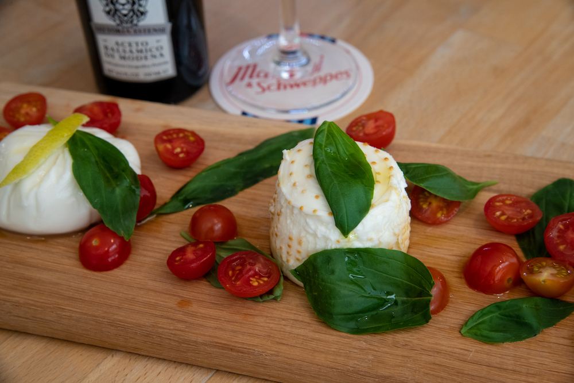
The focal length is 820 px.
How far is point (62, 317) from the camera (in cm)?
36.8
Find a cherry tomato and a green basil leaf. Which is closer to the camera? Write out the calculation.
Cherry tomato: pixel (248, 274), depth ≈ 36.5 cm
Green basil leaf: pixel (233, 173), depth ≈ 42.7 cm
Compare the depths: 36.5 < 42.7
Answer: cherry tomato
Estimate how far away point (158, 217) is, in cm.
41.1
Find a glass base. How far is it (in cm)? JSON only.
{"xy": [293, 77], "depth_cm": 53.1}
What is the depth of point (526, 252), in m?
0.388
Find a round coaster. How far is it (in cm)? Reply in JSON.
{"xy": [303, 115], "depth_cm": 50.0}
